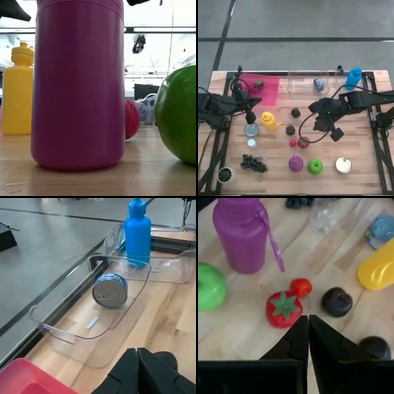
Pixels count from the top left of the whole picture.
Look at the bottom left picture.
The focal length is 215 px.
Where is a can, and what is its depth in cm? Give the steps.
Pixel: (110, 289)
Edge pixels: (92, 290), (127, 290)
Size in pixels = 127 − 92 = 35 px
Physical size ≈ 8.5 cm
Depth = focal length × physical size ÷ size in pixels = 215 × 8.5 ÷ 35 = 52.2 cm
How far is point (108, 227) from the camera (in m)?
3.06
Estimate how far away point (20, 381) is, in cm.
39.3
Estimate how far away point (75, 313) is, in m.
0.55
